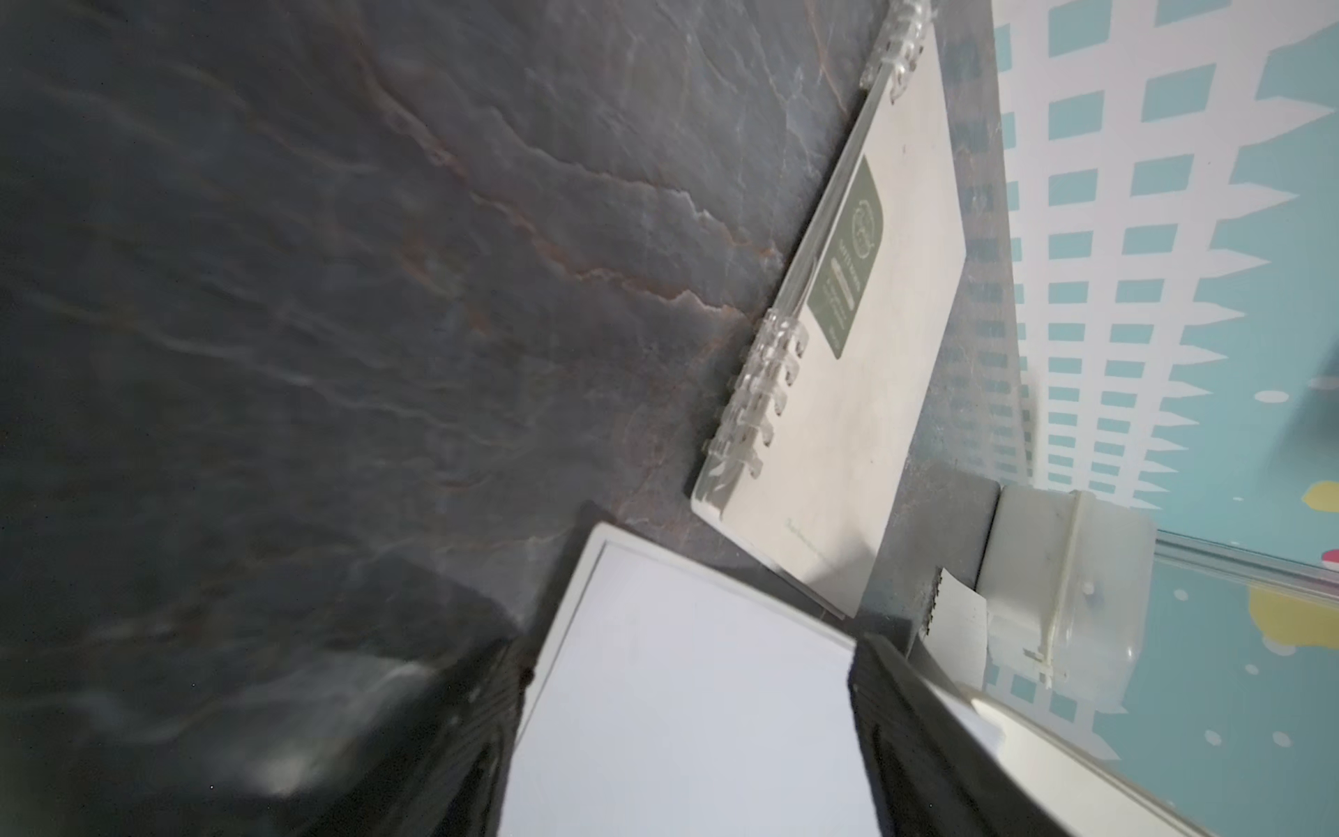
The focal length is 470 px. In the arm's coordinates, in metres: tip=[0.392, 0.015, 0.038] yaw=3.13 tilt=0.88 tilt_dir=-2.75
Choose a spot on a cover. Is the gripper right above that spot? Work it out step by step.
Cover: pixel (687, 688)
Where the gripper would land: (595, 617)
Offset right in the picture ≈ 0.030 m
Offset up in the picture ≈ -0.034 m
Picture right, in the arm's axes = (cos(yaw), sin(yaw)) = (cos(3.13), sin(3.13)) = (-1.000, 0.012)
Picture up, in the arm's axes = (-sin(yaw), cos(yaw)) = (-0.012, -1.000)
Move = offset right · picture right + offset up · picture up = 0.030 · (-1.000, 0.012) + (-0.034) · (-0.012, -1.000) = (-0.030, 0.034) m
Target = tip + move = (0.392, 0.015) + (-0.030, 0.034) = (0.362, 0.049) m
Distance to move = √((-0.030)² + 0.034²) = 0.045 m
Lined up (within 0.02 m)? 0.045 ≥ 0.02, so no
